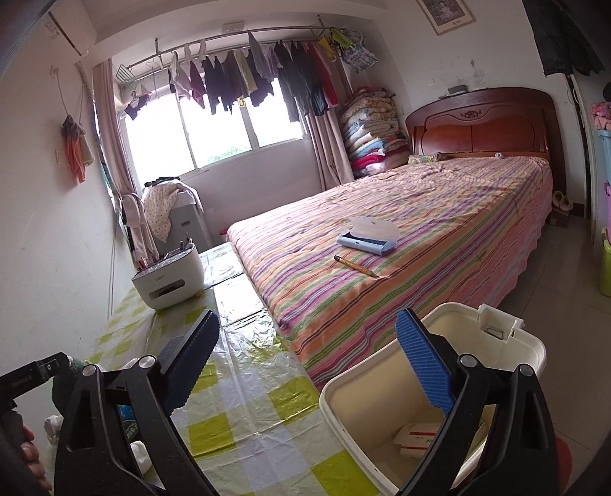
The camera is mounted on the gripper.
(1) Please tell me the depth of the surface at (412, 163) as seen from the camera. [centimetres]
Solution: 201.3 centimetres
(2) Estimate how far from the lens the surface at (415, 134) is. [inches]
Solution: 84.9 inches
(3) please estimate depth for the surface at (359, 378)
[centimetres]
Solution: 22.4 centimetres
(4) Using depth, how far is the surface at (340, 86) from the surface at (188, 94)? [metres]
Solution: 2.023 metres
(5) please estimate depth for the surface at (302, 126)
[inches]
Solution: 110.9 inches
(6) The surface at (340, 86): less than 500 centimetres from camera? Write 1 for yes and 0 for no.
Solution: 1
